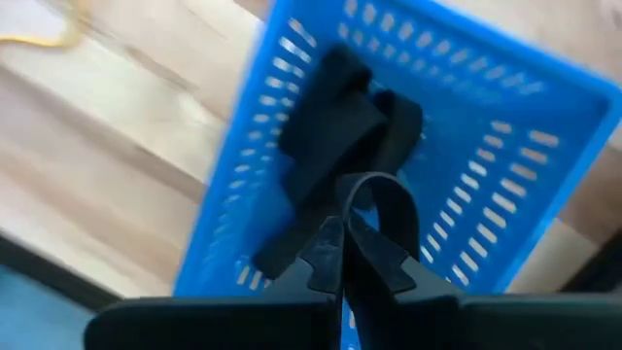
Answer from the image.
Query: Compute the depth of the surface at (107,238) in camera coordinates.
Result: around 182mm
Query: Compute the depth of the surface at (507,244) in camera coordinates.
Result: around 114mm
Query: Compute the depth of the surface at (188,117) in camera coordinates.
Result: around 161mm
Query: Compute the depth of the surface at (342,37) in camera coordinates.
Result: around 134mm
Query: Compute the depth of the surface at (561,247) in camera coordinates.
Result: around 170mm
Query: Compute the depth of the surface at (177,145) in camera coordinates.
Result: around 165mm
